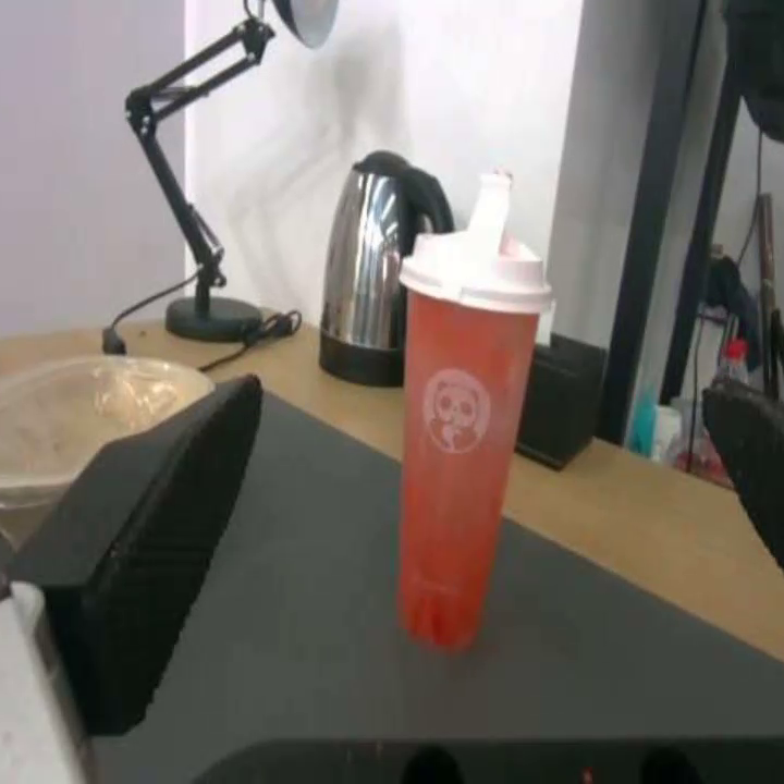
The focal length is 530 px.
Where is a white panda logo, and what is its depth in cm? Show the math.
Location: (455, 395)
Edges: (424, 411), (489, 411)
Span in pixels = 489 - 424 = 65 px
True span ≈ 3.7 cm
Distance = focal length * true span / span in pixels = 530 * 3.7 / 65 = 30.2 cm
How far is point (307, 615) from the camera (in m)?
0.34
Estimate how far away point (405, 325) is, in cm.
75.4
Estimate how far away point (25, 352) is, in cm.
65.8
